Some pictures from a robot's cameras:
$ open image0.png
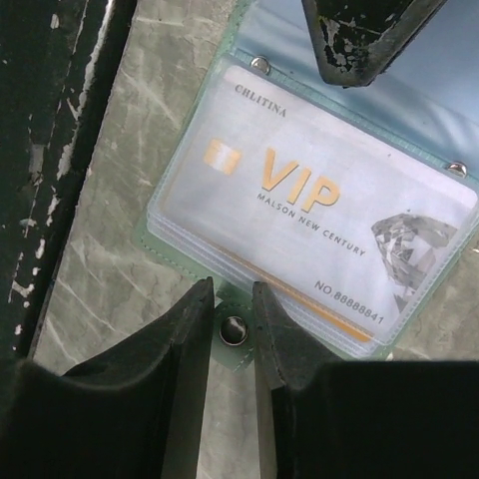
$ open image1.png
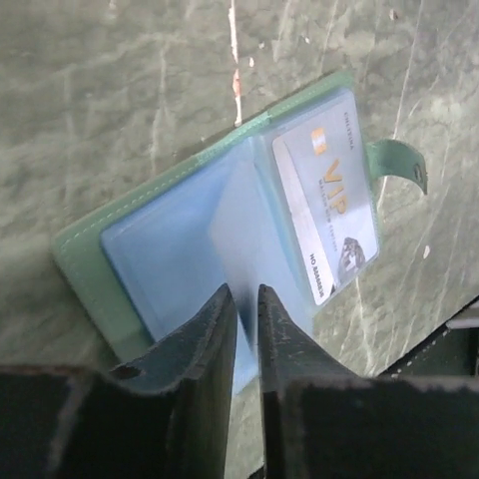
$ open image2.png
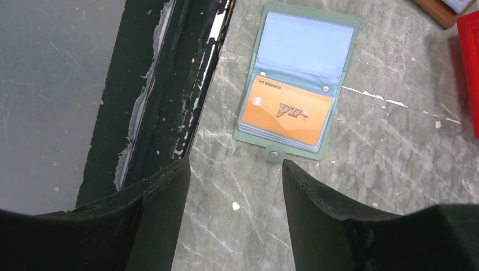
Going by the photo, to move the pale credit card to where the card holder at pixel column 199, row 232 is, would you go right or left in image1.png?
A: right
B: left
B
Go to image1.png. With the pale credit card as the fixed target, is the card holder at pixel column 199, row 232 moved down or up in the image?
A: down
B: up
B
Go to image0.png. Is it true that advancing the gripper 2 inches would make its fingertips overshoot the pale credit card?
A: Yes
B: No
A
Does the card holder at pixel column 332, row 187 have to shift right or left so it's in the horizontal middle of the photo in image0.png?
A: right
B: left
B
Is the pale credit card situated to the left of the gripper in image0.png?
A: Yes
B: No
B
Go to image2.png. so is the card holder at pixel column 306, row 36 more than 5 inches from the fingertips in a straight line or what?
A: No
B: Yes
B
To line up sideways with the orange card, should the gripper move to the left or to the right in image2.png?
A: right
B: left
A
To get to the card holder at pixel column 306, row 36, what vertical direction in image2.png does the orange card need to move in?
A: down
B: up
B
